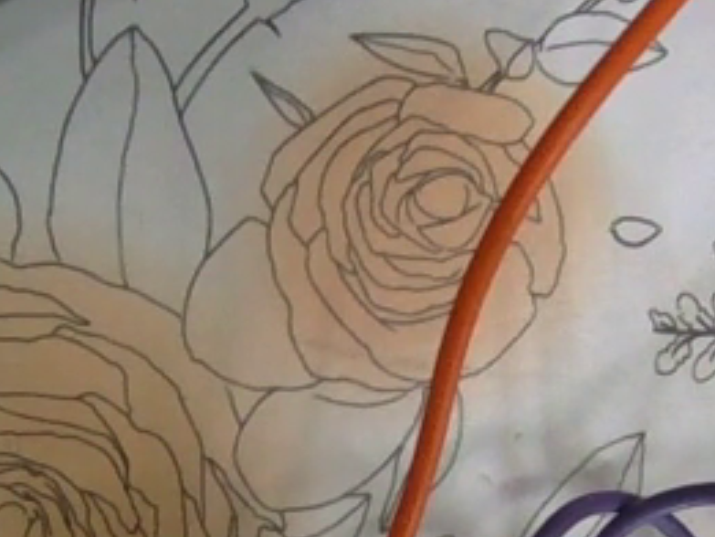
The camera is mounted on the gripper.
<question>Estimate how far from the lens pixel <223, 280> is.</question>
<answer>88 mm</answer>
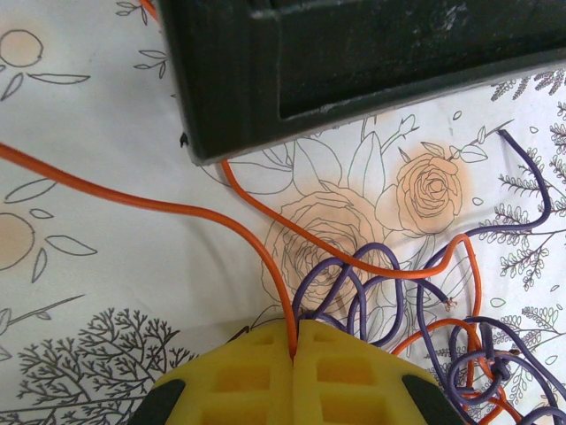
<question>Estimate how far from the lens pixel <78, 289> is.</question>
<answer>79 mm</answer>
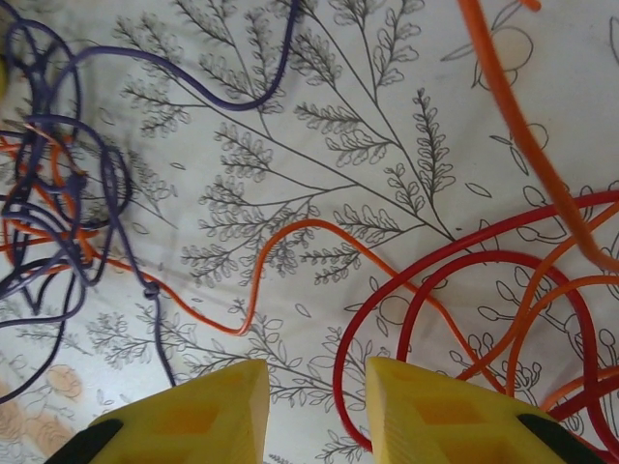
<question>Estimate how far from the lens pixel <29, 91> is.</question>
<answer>125 mm</answer>
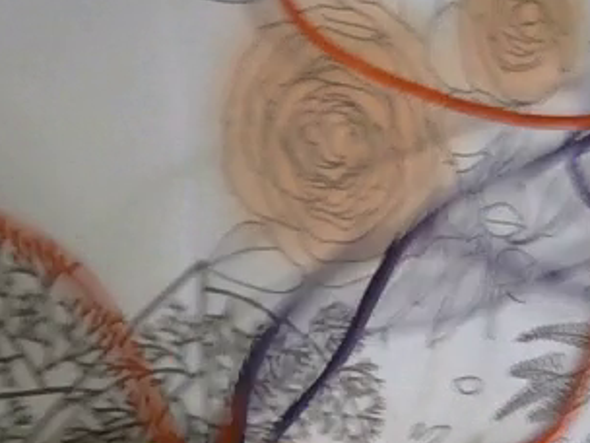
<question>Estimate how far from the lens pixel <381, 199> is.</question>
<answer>118 mm</answer>
